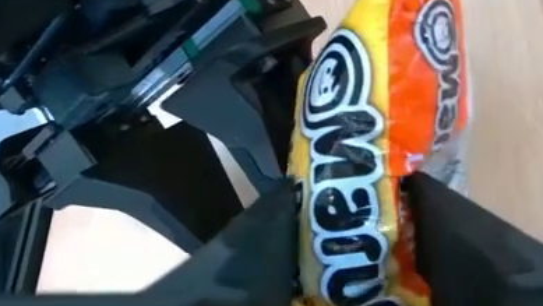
- Which would the camera see as farther away: the spot at pixel column 208, row 175 or the spot at pixel column 457, row 81?
- the spot at pixel column 208, row 175
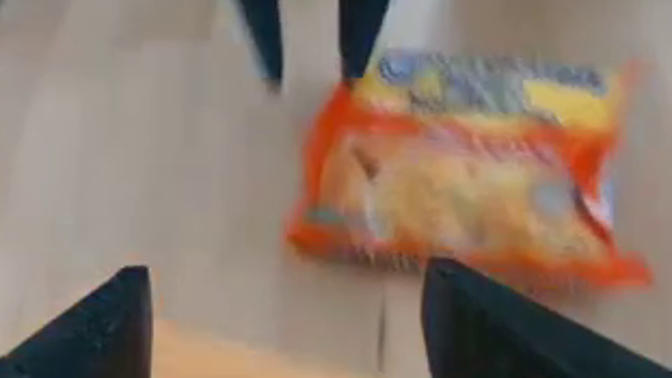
- Which would the camera see as farther away: the spot at pixel column 310, row 366 or the spot at pixel column 454, row 39?
- the spot at pixel column 454, row 39
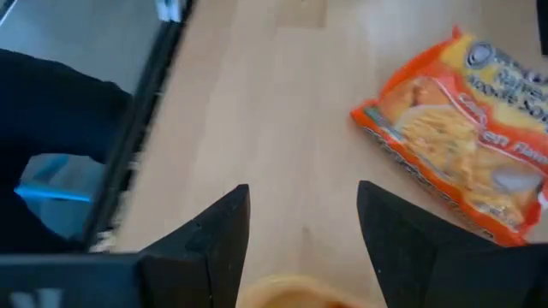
- Which would the camera see as farther away: the spot at pixel column 309, row 202 or the spot at pixel column 497, row 40?
- the spot at pixel column 497, row 40
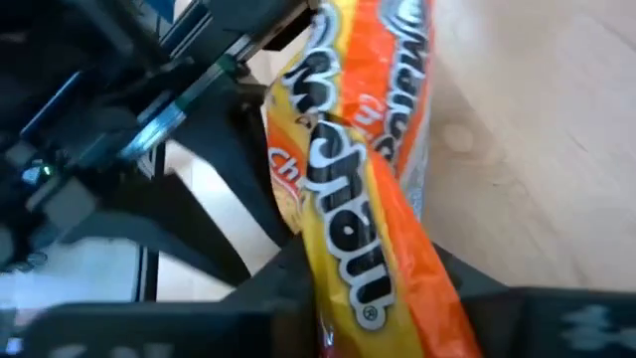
- Which would the camera see as farther away: the spot at pixel column 330, row 204 or the spot at pixel column 82, row 178?
- the spot at pixel column 82, row 178
